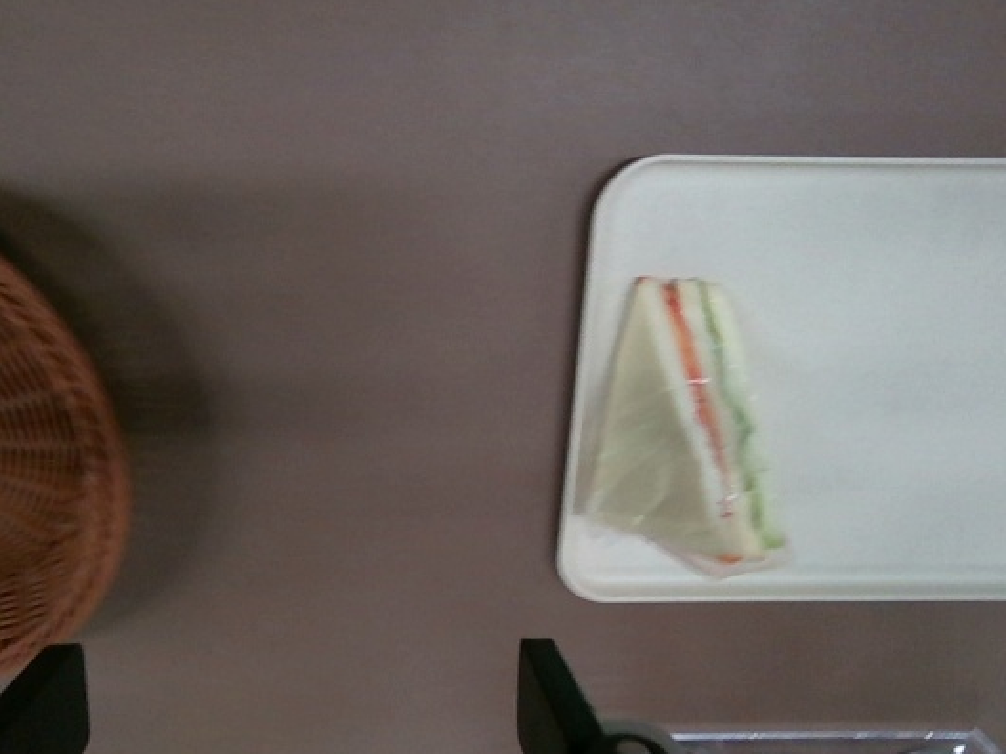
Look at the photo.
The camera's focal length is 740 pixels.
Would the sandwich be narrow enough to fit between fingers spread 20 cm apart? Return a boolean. True
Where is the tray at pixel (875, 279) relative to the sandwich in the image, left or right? Right.
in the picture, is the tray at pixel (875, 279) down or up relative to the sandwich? Up.
